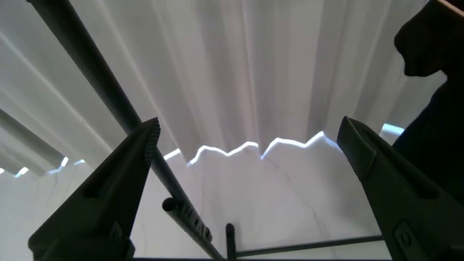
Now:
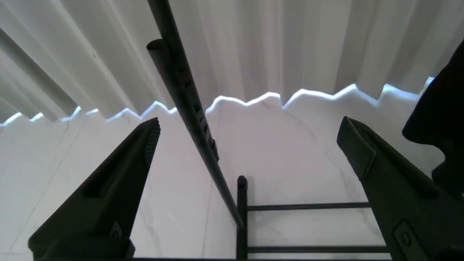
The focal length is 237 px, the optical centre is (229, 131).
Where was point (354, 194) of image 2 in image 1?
[327, 234]
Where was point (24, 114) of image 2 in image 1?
[7, 170]
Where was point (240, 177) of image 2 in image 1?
[228, 225]
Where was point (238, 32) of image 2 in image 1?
[218, 98]
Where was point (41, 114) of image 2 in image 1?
[26, 169]
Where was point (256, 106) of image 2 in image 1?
[237, 156]
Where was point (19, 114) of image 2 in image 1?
[3, 171]
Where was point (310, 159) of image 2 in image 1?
[287, 202]
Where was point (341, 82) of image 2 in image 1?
[311, 129]
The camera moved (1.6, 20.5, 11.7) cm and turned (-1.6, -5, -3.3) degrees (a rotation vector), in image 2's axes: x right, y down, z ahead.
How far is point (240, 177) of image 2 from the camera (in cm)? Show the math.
Match in image 1: (228, 225)
Lens distortion: small
With the camera's turn undone = (228, 225) rotated by (1.6, 5, 3.3) degrees = (243, 218)
Parallax in y = 218 − 177 = 41 px
Pixels from centre = 218 − 131 = 87 px
Depth = (focal length × move down − pixels from centre × move ahead) / parallax = (237 × 20.5 − 87 × 11.7) / 41 = (4858.5 − 1017.9) / 41 = 3840.6 / 41 = 93.7 cm
